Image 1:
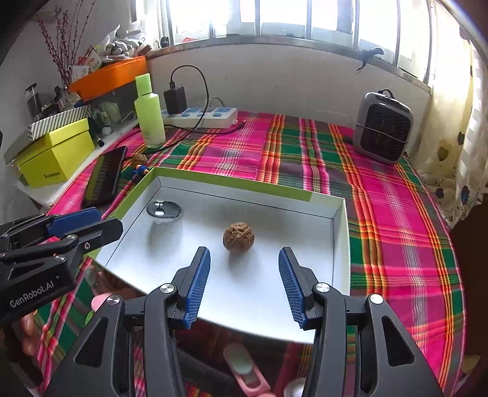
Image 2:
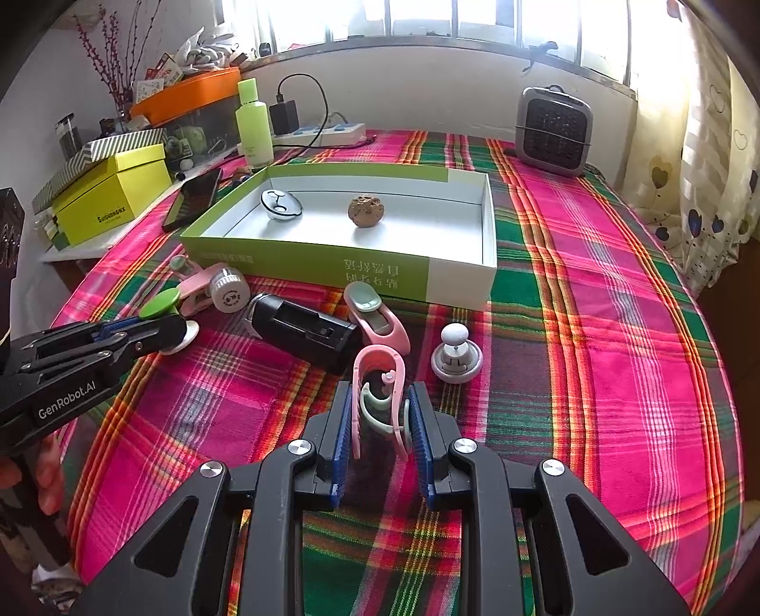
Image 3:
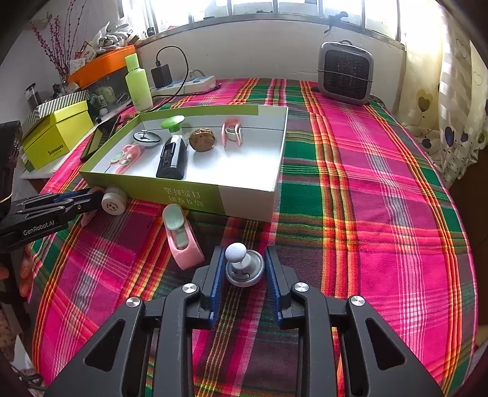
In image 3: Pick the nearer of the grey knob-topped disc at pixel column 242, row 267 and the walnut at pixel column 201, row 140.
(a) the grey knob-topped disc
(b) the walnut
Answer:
(a)
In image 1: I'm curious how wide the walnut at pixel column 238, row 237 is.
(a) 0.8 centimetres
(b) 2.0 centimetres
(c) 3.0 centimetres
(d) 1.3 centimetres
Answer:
(c)
